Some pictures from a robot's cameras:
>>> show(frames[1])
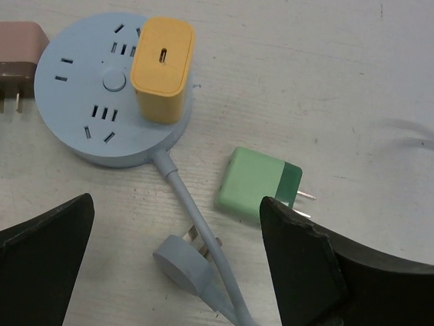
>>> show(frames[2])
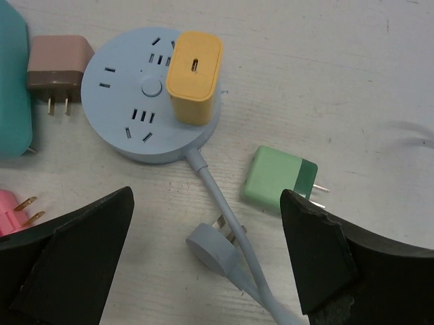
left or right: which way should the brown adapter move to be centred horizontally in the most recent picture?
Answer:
right
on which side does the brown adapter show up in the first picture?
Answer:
left
